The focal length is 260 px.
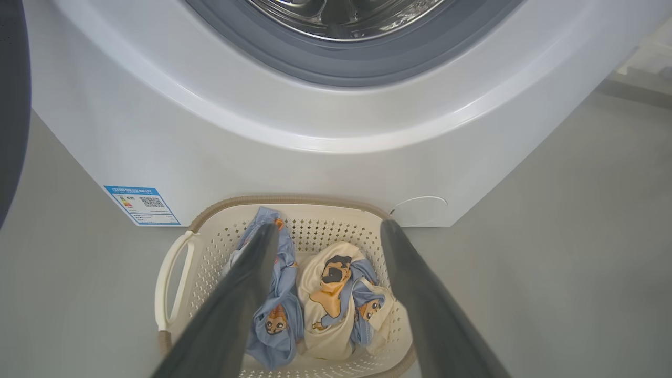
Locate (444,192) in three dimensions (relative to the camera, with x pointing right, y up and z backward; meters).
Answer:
(0.177, -0.013, -0.412)

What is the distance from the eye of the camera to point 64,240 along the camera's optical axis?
39.4 cm

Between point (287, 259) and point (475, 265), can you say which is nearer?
point (287, 259)

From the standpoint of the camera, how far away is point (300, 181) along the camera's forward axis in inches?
13.91

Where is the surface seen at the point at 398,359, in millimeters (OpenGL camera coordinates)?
(70, -192, -279)

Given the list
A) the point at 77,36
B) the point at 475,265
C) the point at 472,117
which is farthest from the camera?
the point at 475,265

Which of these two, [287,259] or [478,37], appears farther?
[287,259]

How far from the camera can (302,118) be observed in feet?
0.944

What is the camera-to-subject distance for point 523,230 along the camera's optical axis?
576 mm

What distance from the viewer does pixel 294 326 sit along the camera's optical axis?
347 millimetres

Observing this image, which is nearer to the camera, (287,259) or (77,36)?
(77,36)

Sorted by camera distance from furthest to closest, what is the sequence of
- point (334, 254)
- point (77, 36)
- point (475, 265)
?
1. point (475, 265)
2. point (334, 254)
3. point (77, 36)

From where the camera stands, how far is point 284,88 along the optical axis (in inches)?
10.09

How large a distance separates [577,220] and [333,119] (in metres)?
0.726

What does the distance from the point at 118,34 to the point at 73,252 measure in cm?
37.8

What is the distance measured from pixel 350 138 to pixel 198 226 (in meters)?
0.215

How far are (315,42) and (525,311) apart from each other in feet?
1.839

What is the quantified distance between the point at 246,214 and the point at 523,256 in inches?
21.94

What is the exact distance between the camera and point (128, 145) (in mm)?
272

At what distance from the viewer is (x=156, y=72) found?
22.1 cm

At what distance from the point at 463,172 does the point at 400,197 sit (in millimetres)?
99

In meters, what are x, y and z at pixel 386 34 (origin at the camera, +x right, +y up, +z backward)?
(0.053, 0.153, -0.259)

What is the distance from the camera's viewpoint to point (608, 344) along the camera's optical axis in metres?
0.442
